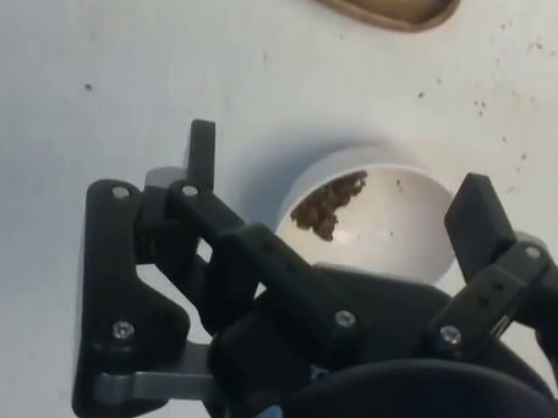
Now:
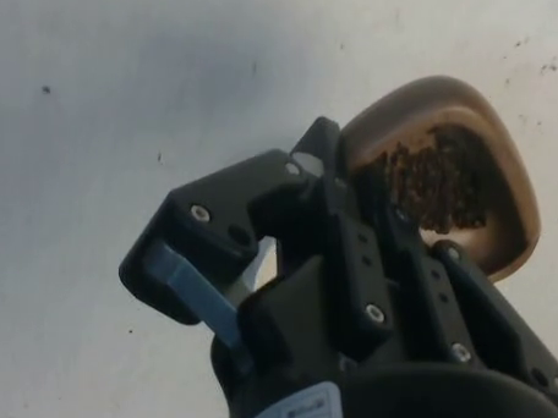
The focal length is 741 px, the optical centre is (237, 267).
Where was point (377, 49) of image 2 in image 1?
[373, 38]
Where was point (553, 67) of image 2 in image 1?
[539, 46]
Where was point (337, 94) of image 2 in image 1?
[341, 80]
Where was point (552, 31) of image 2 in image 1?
[534, 13]
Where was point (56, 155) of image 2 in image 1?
[100, 145]
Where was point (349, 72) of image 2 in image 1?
[350, 60]
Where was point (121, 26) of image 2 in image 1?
[148, 29]
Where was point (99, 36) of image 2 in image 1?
[130, 39]
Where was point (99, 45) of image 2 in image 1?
[131, 47]
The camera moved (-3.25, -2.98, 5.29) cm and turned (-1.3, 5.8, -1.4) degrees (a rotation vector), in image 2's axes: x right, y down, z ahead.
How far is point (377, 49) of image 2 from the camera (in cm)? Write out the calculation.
In image 1: (373, 38)
Lens distortion: small
Corrected for the turn = (373, 38) rotated by (1.3, -5.8, 1.4) degrees = (303, 25)
Parallax in x = 303 - 377 = -74 px
Pixels from centre = 303 - 237 = 66 px
Depth = (focal length × move right - pixels from centre × move ahead) / parallax = (741 × (-3.25) - 66 × 5.29) / (-74) = (-2408.25 - 349.14) / (-74) = -2757.39 / (-74) = 37.3 cm
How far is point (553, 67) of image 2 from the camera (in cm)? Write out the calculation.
In image 1: (539, 46)
Lens distortion: small
Corrected for the turn = (539, 46) rotated by (1.3, -5.8, 1.4) degrees = (462, 42)
Parallax in x = 462 - 553 = -91 px
Pixels from centre = 462 - 237 = 225 px
Depth = (focal length × move right - pixels from centre × move ahead) / parallax = (741 × (-3.25) - 225 × 5.29) / (-91) = (-2408.25 - 1190.25) / (-91) = -3598.5 / (-91) = 39.5 cm
